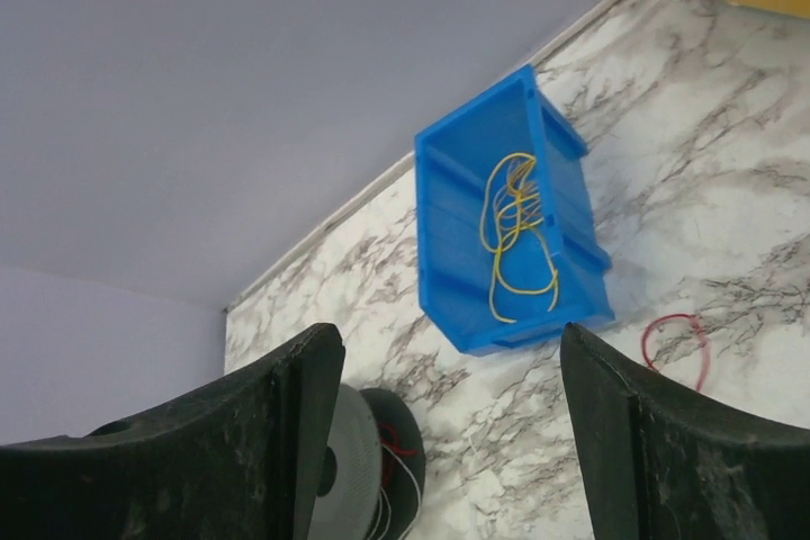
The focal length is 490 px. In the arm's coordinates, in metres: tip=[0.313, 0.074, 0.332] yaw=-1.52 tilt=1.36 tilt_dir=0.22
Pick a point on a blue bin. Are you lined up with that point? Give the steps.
Blue bin: at (507, 123)
Going straight down, the gripper lands at: (722, 429)
Error right in the picture ≈ -0.125 m
Error up in the picture ≈ 0.314 m
Picture right, in the arm's axes = (cos(yaw), sin(yaw)) = (cos(-1.52), sin(-1.52)) = (0.051, -0.999)
Picture up, in the arm's axes = (-sin(yaw), cos(yaw)) = (0.999, 0.051)
Move = error right × picture right + error up × picture up = -0.125 × (0.051, -0.999) + 0.314 × (0.999, 0.051) = (0.307, 0.141) m
New position = tip + move = (0.313, 0.074) + (0.307, 0.141) = (0.620, 0.215) m
Length of the move = √(0.307² + 0.141²) = 0.338 m
Lined up (within 0.02 m)? 0.338 ≥ 0.02, so no
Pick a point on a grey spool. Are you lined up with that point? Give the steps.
Grey spool: at (345, 505)
Going straight down, the gripper lands at: (722, 429)
Error right in the picture ≈ -0.360 m
Error up in the picture ≈ -0.055 m
Picture right, in the arm's axes = (cos(yaw), sin(yaw)) = (cos(-1.52), sin(-1.52)) = (0.051, -0.999)
Picture up, in the arm's axes = (-sin(yaw), cos(yaw)) = (0.999, 0.051)
Move = error right × picture right + error up × picture up = -0.360 × (0.051, -0.999) + (-0.055) × (0.999, 0.051) = (-0.073, 0.357) m
New position = tip + move = (0.313, 0.074) + (-0.073, 0.357) = (0.240, 0.431) m
Length of the move = √((-0.073)² + 0.357²) = 0.364 m
Lined up (within 0.02 m)? 0.364 ≥ 0.02, so no
